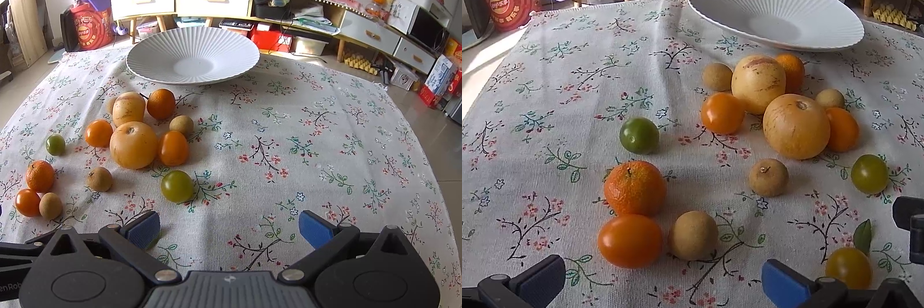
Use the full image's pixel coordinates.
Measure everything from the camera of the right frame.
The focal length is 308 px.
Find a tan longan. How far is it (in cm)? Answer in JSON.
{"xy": [693, 236], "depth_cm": 16.1}
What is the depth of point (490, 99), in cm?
27.6
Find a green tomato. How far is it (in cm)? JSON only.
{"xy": [639, 134], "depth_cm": 20.5}
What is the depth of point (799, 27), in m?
0.317
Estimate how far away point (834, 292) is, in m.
0.080
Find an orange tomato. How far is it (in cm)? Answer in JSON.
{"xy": [629, 241], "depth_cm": 15.8}
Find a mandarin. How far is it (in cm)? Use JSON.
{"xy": [635, 188], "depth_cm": 17.4}
